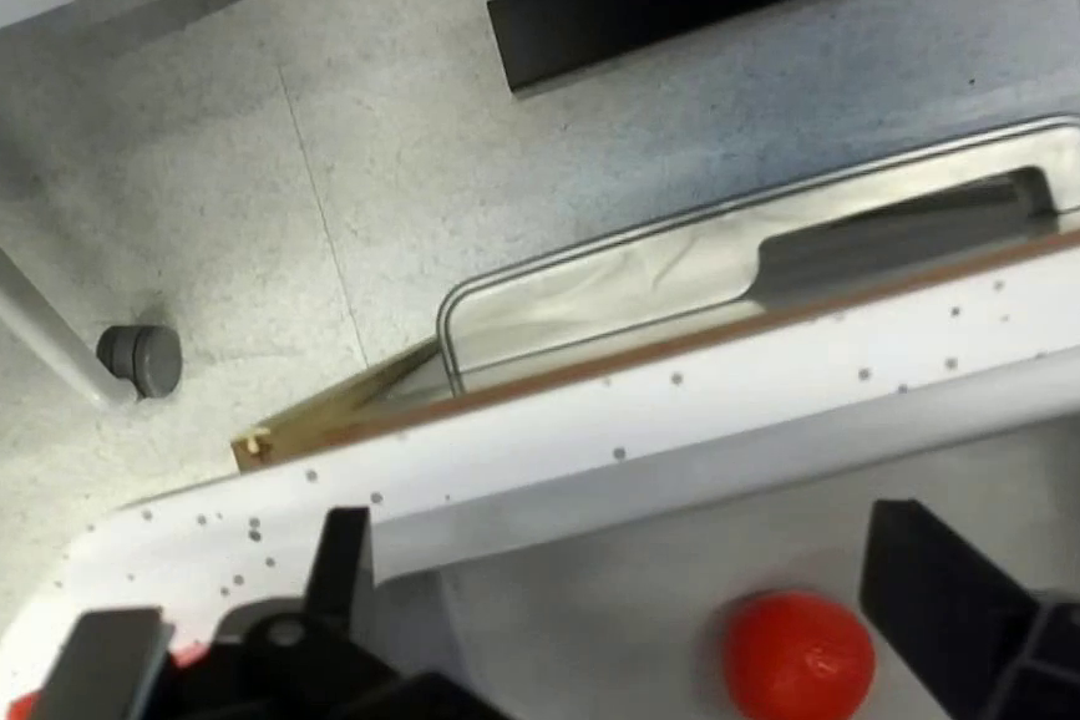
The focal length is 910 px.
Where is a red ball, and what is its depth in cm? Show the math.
Pixel: (799, 647)
Endpoints: (723, 662), (875, 662)
Size in pixels = 875 - 723 = 152 px
Real size ~ 4.5 cm
Distance = focal length * real size / size in pixels = 910 * 4.5 / 152 = 26.9 cm
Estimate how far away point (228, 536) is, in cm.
24.3
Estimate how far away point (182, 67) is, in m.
0.770
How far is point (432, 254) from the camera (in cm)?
76.3
